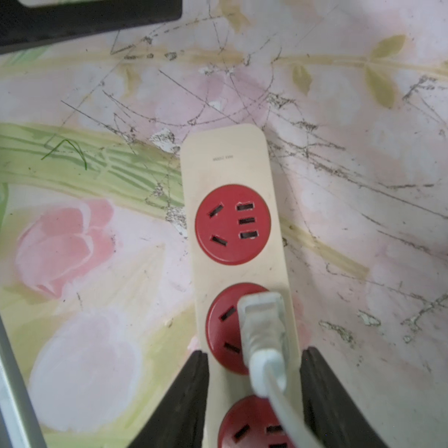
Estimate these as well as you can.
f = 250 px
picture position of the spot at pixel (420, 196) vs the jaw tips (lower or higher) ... higher
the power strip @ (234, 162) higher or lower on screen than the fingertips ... higher
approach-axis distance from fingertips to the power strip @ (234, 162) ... 6.3 cm
